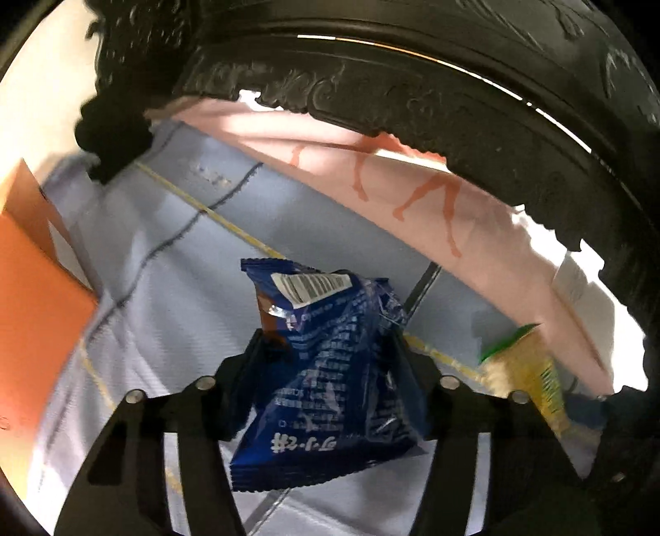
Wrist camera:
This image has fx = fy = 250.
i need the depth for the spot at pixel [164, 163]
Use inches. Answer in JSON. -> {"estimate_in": 8.3}
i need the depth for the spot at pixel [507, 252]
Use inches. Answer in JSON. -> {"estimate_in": 7.5}
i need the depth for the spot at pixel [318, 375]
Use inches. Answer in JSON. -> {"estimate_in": 3.5}
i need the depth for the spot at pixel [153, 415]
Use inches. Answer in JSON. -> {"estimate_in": 2.4}
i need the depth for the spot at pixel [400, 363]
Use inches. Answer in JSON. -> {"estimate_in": 3.7}
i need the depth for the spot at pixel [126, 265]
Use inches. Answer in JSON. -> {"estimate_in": 6.1}
